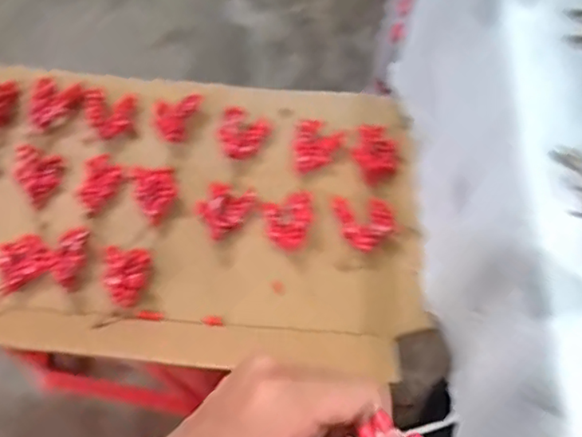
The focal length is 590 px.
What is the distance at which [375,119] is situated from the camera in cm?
66.7

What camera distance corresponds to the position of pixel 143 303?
58.1cm

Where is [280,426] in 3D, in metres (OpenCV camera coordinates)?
(-0.004, 0.079, 0.224)

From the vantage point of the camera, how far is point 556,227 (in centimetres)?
33.4

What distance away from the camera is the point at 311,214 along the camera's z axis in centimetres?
60.7

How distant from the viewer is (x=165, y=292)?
0.58m

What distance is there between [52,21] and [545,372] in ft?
4.28

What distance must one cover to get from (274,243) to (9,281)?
267mm

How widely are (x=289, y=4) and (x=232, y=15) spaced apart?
0.14m

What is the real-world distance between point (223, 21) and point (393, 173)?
0.89 m

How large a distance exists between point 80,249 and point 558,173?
0.45 m

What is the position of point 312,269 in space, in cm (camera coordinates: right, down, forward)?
(2.2, 5.2, 60.0)

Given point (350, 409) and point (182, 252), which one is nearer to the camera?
point (350, 409)

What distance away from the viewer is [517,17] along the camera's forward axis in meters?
0.39

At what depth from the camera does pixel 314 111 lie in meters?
0.67

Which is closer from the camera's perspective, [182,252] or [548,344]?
[548,344]

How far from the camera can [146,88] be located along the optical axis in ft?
2.16

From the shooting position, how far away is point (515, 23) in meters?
0.38

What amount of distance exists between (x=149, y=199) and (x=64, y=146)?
123 mm

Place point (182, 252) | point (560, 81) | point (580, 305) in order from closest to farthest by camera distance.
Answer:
point (580, 305) → point (560, 81) → point (182, 252)

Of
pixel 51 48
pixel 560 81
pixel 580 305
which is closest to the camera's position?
pixel 580 305

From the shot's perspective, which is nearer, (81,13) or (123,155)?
(123,155)

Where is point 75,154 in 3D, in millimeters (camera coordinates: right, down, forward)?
(-235, -70, 642)
